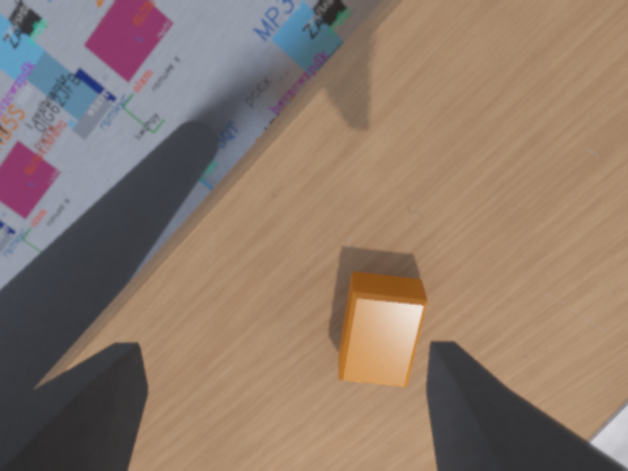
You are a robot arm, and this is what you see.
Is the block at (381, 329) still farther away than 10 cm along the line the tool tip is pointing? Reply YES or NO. NO
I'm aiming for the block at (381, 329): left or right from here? Pretty sure it's right.
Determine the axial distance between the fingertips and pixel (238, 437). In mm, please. About 63 mm, forward only.
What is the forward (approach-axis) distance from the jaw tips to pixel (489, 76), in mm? Roughly 62 mm.
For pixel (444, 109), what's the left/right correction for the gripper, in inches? Something like 1.7 in right.
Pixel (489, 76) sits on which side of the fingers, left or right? Right, that's it.
